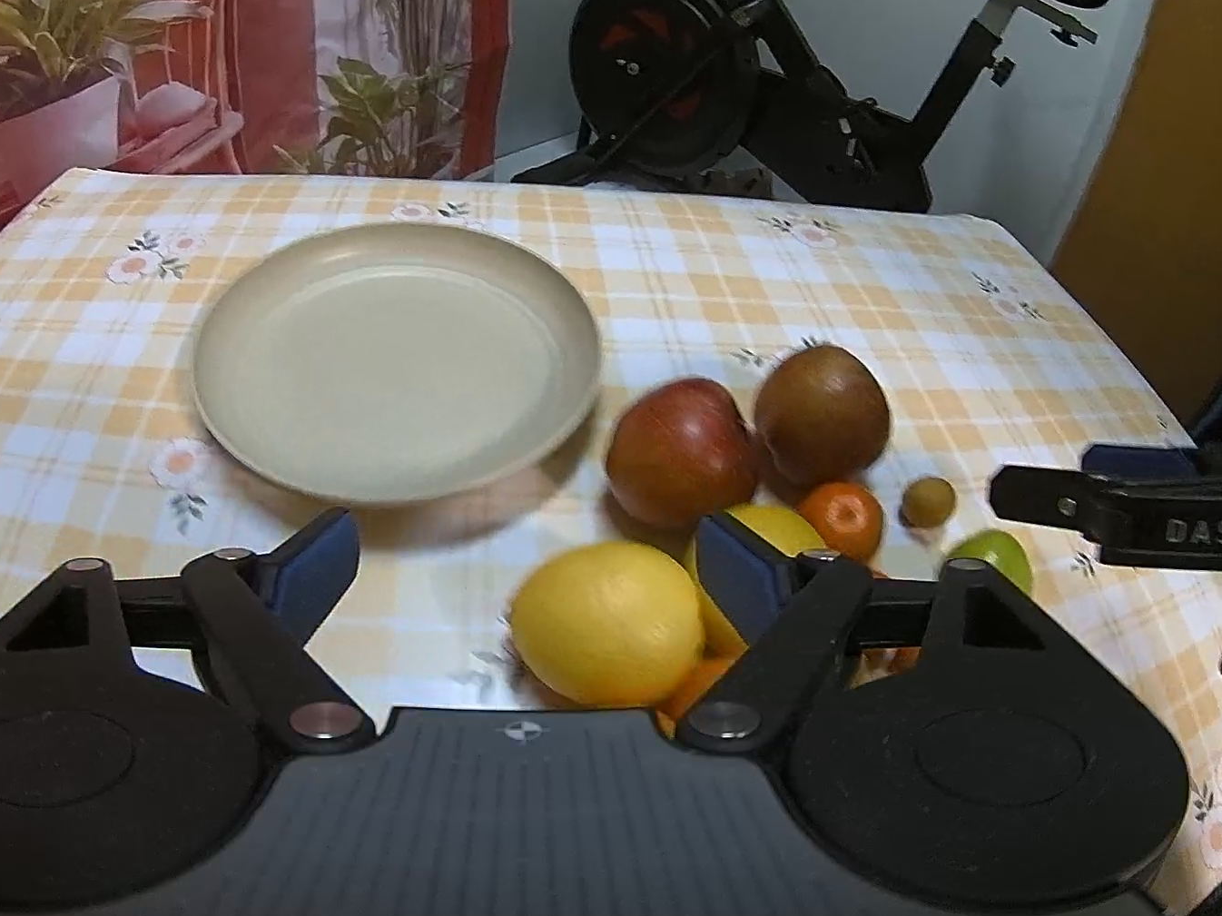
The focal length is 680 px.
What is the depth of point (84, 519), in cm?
24.8
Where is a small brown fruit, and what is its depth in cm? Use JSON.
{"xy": [928, 501], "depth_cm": 26.9}
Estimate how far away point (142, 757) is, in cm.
4.8
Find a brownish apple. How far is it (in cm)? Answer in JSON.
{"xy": [822, 413], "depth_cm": 26.8}
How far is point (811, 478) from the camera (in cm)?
27.4
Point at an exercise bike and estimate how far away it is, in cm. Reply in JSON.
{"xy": [794, 45], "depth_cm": 110.4}
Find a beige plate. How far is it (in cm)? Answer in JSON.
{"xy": [395, 363], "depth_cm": 33.3}
